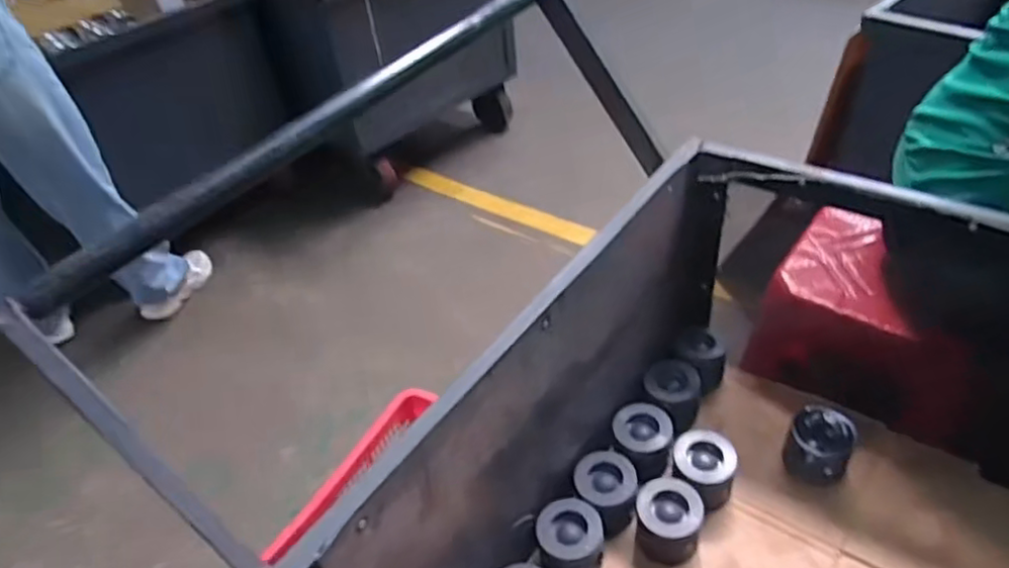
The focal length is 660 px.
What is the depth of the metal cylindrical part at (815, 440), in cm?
96.1
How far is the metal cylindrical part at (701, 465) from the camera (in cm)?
93.7
